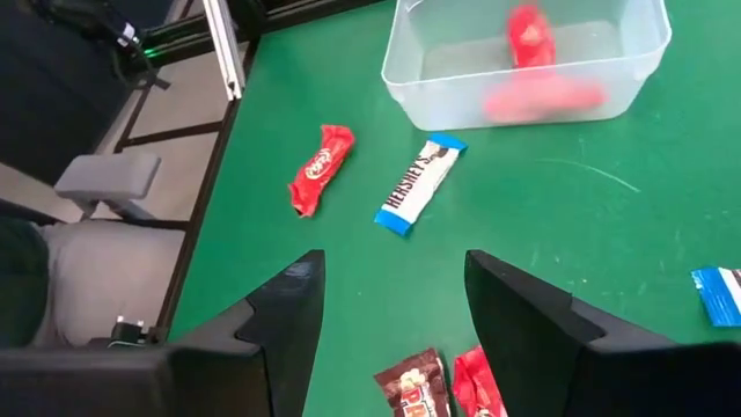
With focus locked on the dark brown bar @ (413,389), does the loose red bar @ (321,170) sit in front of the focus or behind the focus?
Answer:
behind the focus
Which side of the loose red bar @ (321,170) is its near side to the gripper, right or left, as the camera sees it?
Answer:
right
